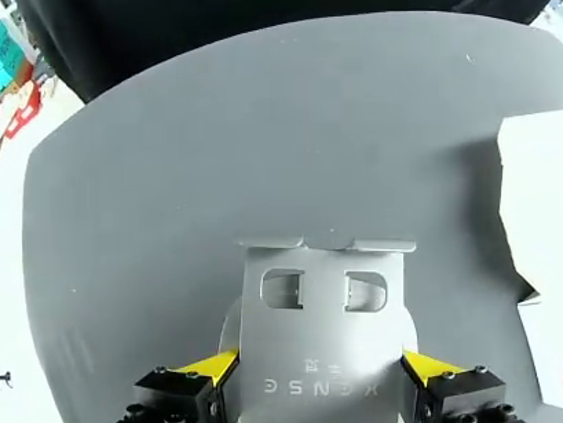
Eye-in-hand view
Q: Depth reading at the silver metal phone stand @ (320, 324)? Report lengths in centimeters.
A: ~9.0 centimeters
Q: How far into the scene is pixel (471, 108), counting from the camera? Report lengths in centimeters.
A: ~29.8 centimeters
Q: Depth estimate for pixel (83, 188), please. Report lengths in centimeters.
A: ~28.7 centimeters
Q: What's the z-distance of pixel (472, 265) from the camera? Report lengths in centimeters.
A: ~23.8 centimeters
